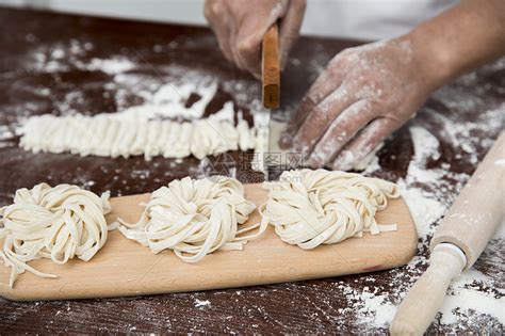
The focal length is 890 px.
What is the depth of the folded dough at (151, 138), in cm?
87.9
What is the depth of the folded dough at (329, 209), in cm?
75.1
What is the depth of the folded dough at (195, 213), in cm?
73.9
